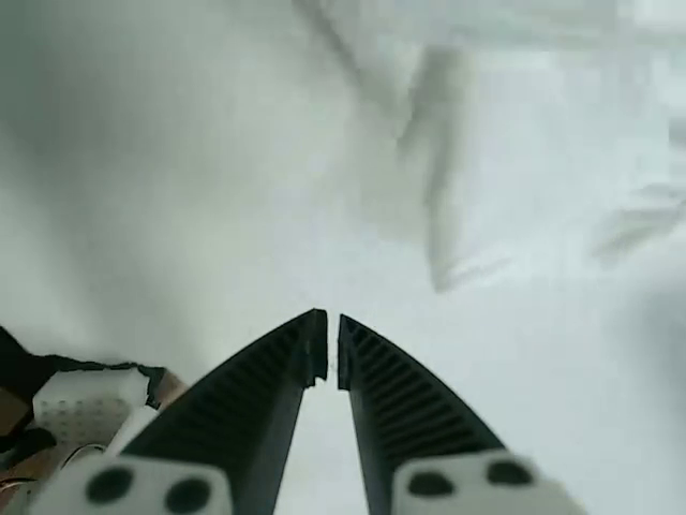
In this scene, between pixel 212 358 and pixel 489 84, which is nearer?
pixel 489 84

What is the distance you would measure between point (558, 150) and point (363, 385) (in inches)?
3.98

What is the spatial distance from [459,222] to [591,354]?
0.078 m

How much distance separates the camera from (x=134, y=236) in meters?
0.197

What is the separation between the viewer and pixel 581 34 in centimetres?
13.7

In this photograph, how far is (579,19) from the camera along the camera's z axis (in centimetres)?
13.5

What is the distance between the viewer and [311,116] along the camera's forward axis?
0.160 metres

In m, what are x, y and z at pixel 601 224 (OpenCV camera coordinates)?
(0.084, -0.011, 0.163)

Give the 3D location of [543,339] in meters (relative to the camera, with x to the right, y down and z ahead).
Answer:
(0.075, 0.032, 0.192)

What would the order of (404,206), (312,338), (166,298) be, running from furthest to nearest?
(166,298) → (404,206) → (312,338)

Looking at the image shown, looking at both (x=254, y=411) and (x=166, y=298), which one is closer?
(x=254, y=411)

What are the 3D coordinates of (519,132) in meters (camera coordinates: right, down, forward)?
(0.052, -0.039, 0.153)

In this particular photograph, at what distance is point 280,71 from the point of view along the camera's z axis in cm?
15.4

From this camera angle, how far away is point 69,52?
162 millimetres

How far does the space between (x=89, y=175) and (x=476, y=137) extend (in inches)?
5.64

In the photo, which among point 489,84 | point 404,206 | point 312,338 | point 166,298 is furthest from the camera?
point 166,298

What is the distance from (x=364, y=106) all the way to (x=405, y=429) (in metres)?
0.104

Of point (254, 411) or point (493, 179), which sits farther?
point (493, 179)

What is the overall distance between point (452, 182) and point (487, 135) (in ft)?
0.062

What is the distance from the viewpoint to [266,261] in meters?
0.193

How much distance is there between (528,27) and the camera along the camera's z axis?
0.138m

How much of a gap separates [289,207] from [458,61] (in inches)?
2.99

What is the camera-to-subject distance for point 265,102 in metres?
0.160
